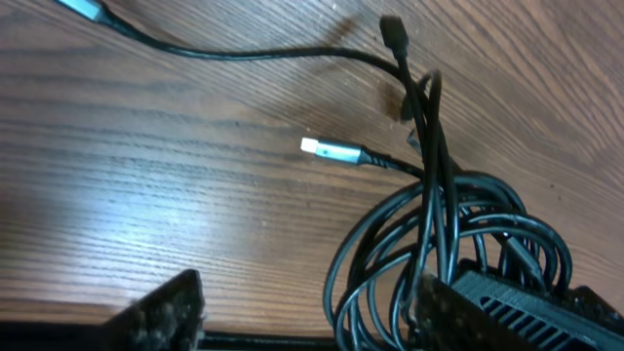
- depth from camera for the spot at column 149, row 44
Roughly is fine. Don't use digits.
- seventeen centimetres
- I want the one farther from the camera, the spot at column 216, row 151 or the spot at column 471, row 220.
- the spot at column 216, row 151
- From the spot at column 38, row 217, how far is the spot at column 178, row 45? Roughly is fine. Don't use digits.
- fourteen centimetres
- Please estimate how far the spot at column 471, row 220 lies from the spot at column 216, row 151. Roughly is fine. Don't use digits.
- sixteen centimetres
- Which one's nearer, the spot at column 178, row 45 or the spot at column 490, row 139?
- the spot at column 178, row 45
- Would you say the spot at column 38, row 217 lies more than 10 centimetres from where the camera is? Reply YES or NO.
- YES
- How far does the spot at column 490, row 139 sit from the spot at column 349, row 72? Roughly is fine. Don't use digits.
- sixteen centimetres
